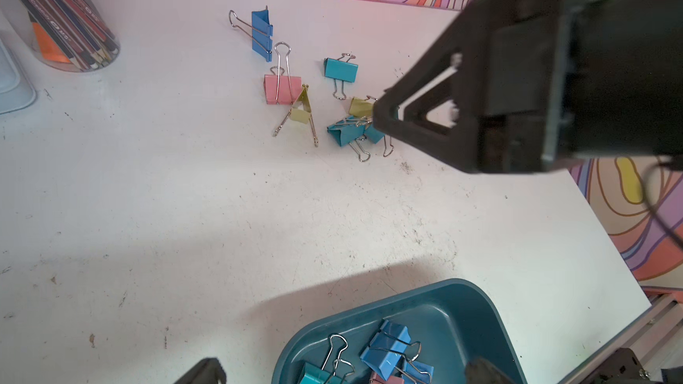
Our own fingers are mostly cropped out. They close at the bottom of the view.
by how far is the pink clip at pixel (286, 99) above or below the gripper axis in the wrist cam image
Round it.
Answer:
7 cm up
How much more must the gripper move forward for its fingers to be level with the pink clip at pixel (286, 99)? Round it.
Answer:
35 cm
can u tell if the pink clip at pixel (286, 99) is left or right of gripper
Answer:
left
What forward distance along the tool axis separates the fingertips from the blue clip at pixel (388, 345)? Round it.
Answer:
14 cm
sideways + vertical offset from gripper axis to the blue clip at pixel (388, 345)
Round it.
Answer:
5 cm right, 15 cm down
